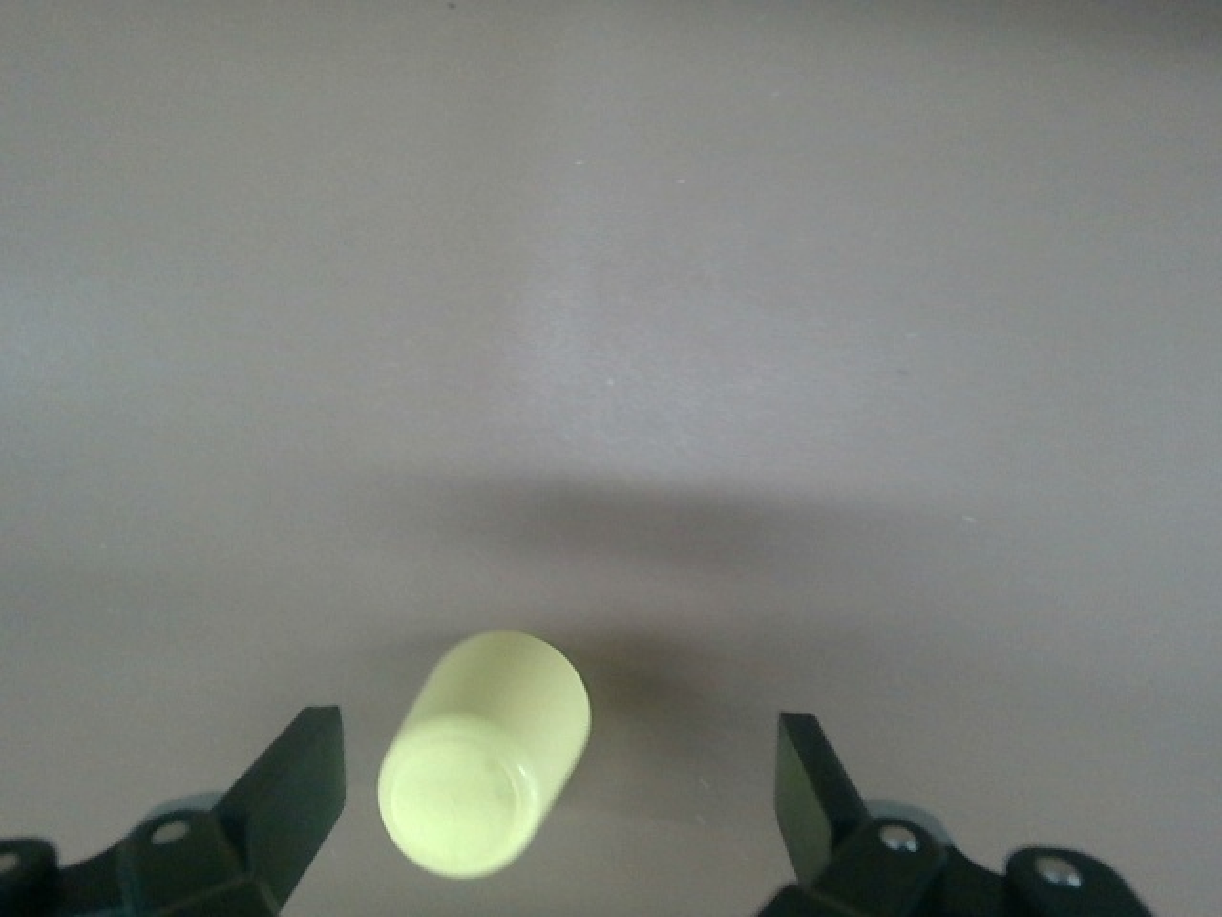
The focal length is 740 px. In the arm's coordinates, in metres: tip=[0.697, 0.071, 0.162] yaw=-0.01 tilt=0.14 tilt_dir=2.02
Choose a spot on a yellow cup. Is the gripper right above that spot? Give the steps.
Yellow cup: pixel (487, 753)
Where the gripper would land: (611, 599)
Error right in the image ≈ -0.037 m
Error up in the image ≈ -0.037 m
Image right, in the arm's axes = (cos(yaw), sin(yaw)) = (cos(-0.01), sin(-0.01)) = (1.000, -0.010)
Image up, in the arm's axes = (-sin(yaw), cos(yaw)) = (0.010, 1.000)
Move = error right × image right + error up × image up = -0.037 × (1.000, -0.010) + (-0.037) × (0.010, 1.000) = (-0.037, -0.037) m
New position = tip + move = (0.697, 0.071) + (-0.037, -0.037) = (0.660, 0.034) m
Distance to move = √((-0.037)² + (-0.037)²) = 0.052 m
Lined up (within 0.02 m)? 0.052 ≥ 0.02, so no
